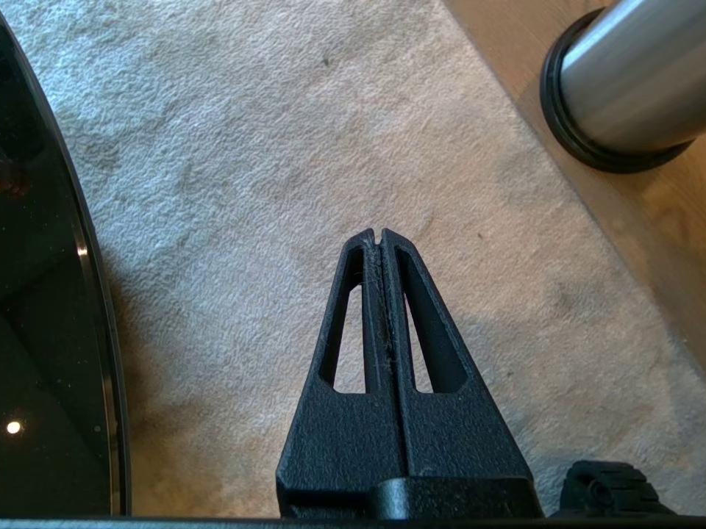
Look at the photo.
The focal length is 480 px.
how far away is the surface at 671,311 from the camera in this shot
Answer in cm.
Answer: 66.0 centimeters
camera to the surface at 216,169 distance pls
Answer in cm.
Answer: 63.9 centimeters
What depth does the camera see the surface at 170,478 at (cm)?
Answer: 61.2 centimeters
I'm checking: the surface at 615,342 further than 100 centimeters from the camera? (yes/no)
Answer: no
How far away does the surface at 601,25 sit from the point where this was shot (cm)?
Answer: 56.8 centimeters
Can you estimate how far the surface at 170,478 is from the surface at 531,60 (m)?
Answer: 0.745 meters
